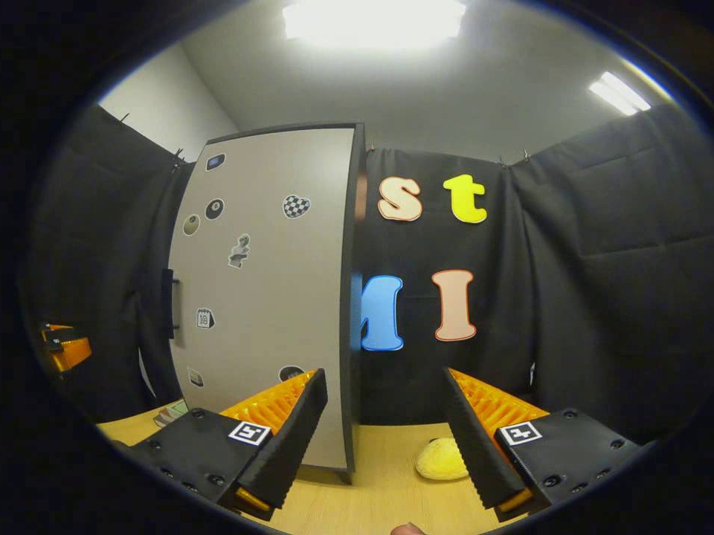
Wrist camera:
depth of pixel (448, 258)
96.5 centimetres.
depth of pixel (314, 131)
42.6 centimetres.
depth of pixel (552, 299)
66.3 centimetres.
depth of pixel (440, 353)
86.2 centimetres.
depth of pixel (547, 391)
54.4 centimetres.
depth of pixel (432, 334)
88.8 centimetres.
